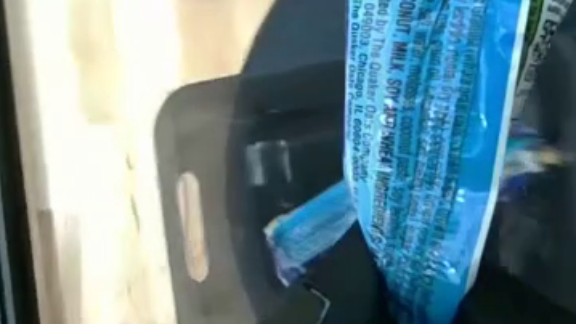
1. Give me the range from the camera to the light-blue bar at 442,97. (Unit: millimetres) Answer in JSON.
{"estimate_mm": 69}
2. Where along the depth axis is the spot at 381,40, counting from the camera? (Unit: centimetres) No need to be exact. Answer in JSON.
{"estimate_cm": 7}
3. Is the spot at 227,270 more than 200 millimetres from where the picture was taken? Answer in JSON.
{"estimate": true}
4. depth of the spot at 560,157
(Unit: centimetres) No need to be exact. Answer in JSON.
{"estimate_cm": 26}
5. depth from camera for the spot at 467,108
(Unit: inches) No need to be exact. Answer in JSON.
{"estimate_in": 3}
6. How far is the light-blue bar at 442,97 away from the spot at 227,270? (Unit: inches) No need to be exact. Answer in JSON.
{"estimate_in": 10}
